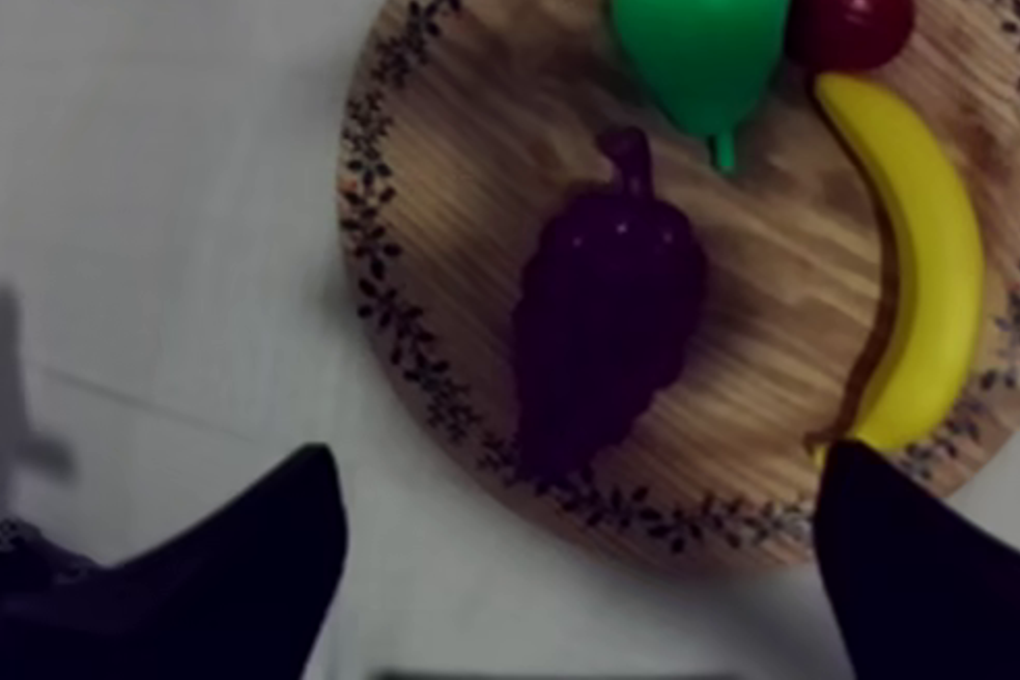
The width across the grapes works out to 6.2 centimetres.
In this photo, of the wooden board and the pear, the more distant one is the wooden board.
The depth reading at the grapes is 27.0 centimetres.
